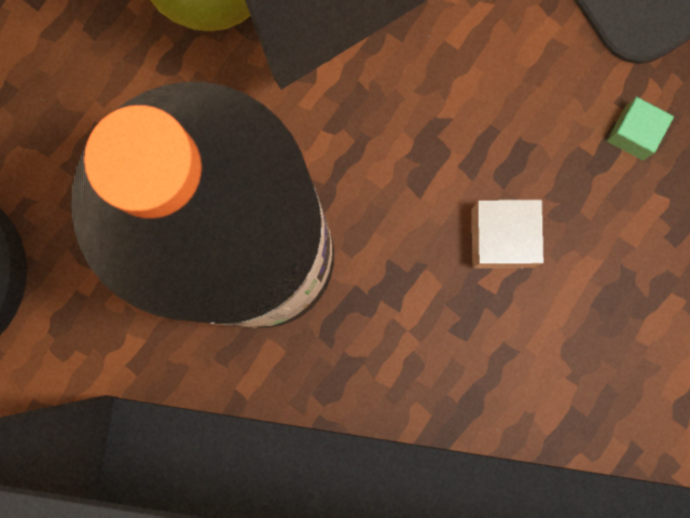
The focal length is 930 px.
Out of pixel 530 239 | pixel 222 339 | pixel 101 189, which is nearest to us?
pixel 101 189

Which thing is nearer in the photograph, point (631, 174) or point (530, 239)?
point (530, 239)

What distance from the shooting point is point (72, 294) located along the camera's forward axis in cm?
57.3

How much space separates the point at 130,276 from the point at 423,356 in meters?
0.28

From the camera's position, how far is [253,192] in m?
0.31

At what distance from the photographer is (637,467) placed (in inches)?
21.85

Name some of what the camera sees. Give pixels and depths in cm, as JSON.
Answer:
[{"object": "cube", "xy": [640, 128], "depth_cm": 54.7}, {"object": "bottle", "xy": [202, 209], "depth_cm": 28.9}, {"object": "block", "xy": [507, 234], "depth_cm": 53.3}]

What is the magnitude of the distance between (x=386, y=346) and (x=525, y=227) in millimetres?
111

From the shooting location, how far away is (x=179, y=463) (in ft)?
1.82

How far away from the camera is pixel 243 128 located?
315 millimetres

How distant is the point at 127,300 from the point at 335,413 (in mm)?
251

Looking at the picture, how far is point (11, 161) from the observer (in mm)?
581

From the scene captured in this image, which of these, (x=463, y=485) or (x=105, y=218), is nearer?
(x=105, y=218)

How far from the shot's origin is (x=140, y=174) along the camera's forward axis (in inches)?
10.29

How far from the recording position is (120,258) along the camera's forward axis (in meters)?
0.31

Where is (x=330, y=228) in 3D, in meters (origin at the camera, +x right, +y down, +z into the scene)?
(-0.009, -0.019, 0.572)

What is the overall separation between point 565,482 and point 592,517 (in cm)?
2.5

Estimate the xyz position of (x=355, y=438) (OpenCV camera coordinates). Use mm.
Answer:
(6, 107, 553)
